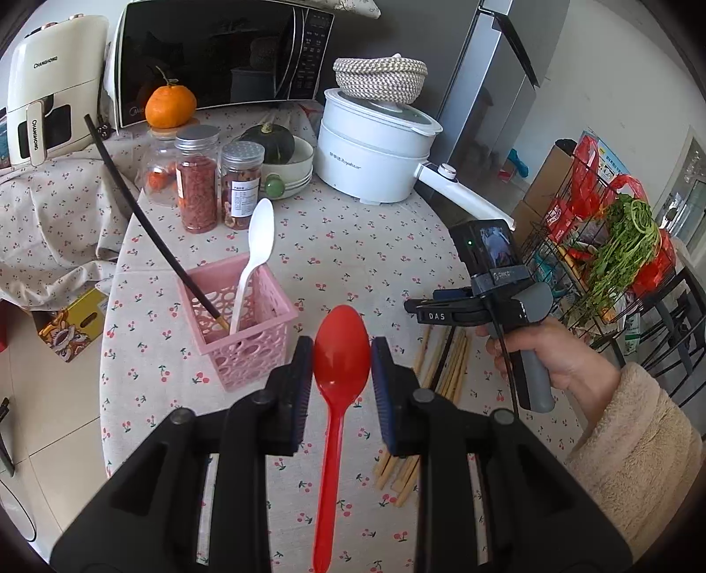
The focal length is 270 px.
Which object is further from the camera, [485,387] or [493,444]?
[485,387]

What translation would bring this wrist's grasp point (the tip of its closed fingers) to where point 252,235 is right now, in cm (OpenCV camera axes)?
(-7.0, -6.8, 7.5)

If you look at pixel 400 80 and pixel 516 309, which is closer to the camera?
pixel 516 309

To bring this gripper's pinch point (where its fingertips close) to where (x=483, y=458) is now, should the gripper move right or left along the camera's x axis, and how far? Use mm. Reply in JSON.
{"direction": "right", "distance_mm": 43}

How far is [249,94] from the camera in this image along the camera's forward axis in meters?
0.452

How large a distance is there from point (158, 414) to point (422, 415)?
9.69 inches

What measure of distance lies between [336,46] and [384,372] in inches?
35.53

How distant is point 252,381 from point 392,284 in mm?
234

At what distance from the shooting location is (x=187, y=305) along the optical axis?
174 millimetres

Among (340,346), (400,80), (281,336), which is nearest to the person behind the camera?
(340,346)

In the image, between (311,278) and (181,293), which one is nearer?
(181,293)

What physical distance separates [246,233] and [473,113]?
565mm

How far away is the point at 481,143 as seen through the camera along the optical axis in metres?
0.679

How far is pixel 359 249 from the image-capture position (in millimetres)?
418

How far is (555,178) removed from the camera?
2.560ft

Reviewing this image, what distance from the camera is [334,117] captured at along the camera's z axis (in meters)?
0.413

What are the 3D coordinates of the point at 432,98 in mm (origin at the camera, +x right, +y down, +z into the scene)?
(221, -434, 528)

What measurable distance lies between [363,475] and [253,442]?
8.16 inches

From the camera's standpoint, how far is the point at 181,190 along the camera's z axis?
29.9 cm

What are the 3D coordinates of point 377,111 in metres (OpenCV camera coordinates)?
(0.063, -0.283, 0.400)

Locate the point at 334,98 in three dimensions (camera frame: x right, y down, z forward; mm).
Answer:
(-11, -304, 390)

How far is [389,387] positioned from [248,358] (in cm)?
15.5

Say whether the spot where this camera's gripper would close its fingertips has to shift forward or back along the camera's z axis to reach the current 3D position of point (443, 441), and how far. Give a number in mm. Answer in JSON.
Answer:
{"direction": "back", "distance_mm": 72}

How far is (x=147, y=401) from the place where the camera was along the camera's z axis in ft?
0.635

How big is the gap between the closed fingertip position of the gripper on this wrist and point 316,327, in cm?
18.1

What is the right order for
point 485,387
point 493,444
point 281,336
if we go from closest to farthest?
1. point 493,444
2. point 281,336
3. point 485,387

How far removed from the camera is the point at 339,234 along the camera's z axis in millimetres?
430
